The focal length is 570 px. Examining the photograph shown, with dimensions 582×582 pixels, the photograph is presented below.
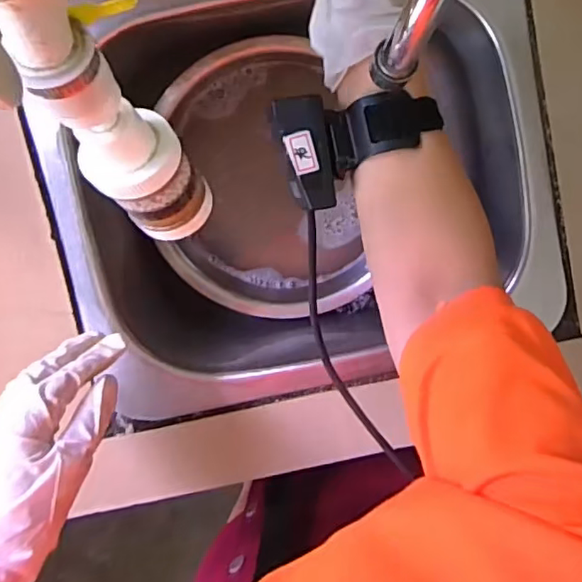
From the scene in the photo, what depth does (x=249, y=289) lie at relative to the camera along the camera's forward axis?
634 millimetres

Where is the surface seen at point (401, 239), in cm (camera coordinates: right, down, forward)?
(6.5, -3.1, 32.5)

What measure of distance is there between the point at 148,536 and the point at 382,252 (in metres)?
1.30

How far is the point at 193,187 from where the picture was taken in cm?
29.5

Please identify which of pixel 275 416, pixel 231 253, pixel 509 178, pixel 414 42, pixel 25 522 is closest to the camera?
pixel 414 42

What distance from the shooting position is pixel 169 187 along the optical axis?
279 millimetres

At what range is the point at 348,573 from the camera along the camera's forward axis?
0.27 meters

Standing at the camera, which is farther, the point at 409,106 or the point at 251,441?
the point at 251,441

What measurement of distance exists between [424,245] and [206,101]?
1.156ft

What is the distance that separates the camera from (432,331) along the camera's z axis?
0.31 meters

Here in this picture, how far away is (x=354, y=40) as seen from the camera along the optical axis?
32.1cm

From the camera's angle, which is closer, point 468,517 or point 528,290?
point 468,517

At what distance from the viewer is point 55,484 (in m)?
0.39

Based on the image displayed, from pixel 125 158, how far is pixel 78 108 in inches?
1.72

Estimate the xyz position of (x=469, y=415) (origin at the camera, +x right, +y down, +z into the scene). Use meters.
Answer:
(0.083, 0.055, 0.265)

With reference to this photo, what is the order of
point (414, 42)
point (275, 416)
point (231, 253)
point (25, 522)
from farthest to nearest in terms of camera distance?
point (231, 253)
point (275, 416)
point (25, 522)
point (414, 42)

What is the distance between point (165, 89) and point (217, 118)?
0.205 ft

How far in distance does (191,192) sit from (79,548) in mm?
1332

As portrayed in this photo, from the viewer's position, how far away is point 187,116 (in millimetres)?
589

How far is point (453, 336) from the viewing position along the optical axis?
0.29m

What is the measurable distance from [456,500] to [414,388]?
0.214 ft

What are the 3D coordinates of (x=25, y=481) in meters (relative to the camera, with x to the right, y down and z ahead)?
(-0.147, 0.103, 0.387)

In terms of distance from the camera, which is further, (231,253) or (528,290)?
(231,253)
